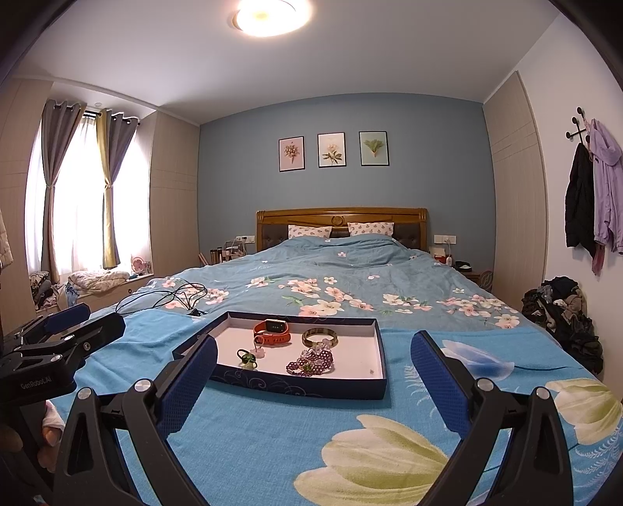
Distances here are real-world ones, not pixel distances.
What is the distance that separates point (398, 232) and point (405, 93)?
163.7cm

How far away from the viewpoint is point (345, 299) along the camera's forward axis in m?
0.851

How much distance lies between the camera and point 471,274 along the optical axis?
2.057 m

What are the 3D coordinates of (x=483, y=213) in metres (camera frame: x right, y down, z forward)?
(1.837, -0.606, 2.048)

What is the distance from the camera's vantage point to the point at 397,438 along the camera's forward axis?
18.4 cm

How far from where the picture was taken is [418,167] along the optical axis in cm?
215.0

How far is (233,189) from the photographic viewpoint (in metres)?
2.693

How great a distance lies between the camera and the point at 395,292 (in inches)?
40.18

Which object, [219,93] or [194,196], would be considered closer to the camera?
[219,93]

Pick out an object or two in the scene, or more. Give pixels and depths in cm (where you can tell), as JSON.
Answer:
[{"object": "dark blue tray", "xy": [295, 383], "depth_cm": 26.2}, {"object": "orange smartwatch", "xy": [272, 331]}, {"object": "gold-green bangle", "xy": [319, 336]}, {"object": "black cable", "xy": [163, 297]}, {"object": "green pendant", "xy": [246, 356], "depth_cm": 33.8}, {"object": "purple bead bracelet", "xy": [311, 362]}]

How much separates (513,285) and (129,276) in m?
3.781

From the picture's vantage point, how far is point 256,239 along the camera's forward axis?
267.0cm

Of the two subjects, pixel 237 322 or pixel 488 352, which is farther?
pixel 237 322

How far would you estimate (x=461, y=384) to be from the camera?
2.56 inches

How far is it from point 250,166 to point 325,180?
0.936 metres

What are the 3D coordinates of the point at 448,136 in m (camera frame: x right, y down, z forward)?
(1.469, -1.442, 1.985)

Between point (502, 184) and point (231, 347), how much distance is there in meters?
2.716

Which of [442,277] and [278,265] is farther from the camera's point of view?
[278,265]
